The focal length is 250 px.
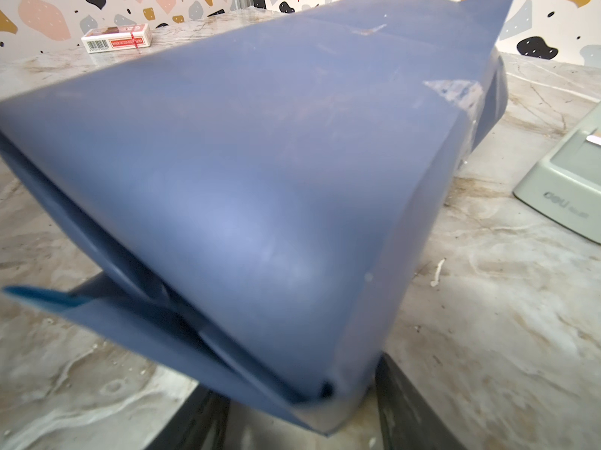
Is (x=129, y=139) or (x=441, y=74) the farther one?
(x=441, y=74)

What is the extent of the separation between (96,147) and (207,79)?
4.3cm

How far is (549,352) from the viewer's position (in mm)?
102

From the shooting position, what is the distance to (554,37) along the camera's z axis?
1.121ft

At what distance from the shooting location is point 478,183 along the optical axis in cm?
17.1

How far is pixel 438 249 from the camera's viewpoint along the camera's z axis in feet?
0.449

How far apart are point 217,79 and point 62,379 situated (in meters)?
0.126

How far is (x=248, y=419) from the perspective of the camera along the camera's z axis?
0.302 ft

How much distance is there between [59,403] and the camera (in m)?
0.098

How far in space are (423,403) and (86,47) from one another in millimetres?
568

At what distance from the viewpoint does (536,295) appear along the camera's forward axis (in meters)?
0.118

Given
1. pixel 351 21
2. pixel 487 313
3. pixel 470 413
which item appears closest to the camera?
pixel 470 413

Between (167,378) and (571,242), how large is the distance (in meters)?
0.211

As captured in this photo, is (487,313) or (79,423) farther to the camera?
(487,313)

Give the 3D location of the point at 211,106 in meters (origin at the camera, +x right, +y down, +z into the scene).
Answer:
(-0.027, -0.034, 0.078)

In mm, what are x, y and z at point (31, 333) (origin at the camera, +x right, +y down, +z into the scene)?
(-121, 46, 116)

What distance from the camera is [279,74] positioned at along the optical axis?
0.308 ft

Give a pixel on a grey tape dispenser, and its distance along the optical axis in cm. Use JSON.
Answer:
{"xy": [592, 186], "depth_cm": 12.8}
